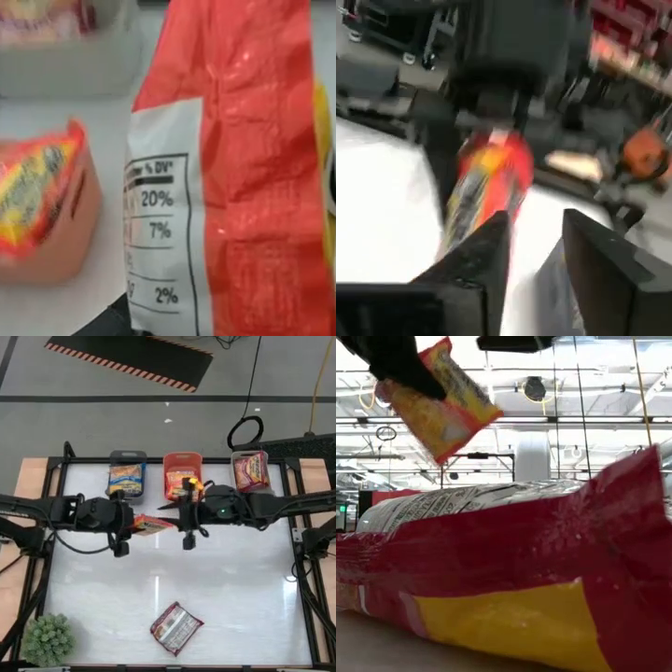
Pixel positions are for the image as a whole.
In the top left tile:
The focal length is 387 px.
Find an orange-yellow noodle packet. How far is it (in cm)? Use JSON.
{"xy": [241, 202], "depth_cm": 5.8}
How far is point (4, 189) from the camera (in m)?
0.30
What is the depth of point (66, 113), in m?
0.46
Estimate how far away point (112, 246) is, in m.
0.36
